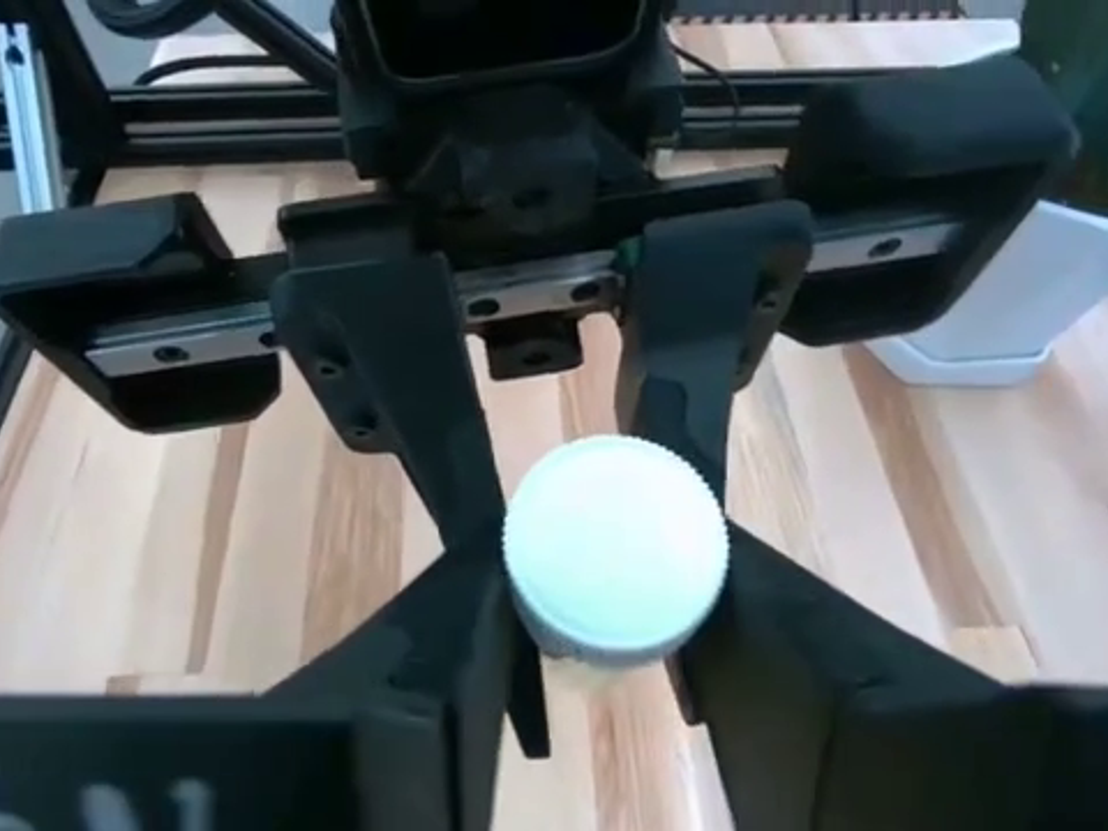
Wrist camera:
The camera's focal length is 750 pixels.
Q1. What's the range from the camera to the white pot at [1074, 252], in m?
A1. 0.351 m

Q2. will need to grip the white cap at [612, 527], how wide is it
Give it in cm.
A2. 2.5 cm

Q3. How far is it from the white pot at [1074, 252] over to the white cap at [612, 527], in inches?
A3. 14.7 in

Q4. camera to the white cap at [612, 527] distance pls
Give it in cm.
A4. 8.6 cm

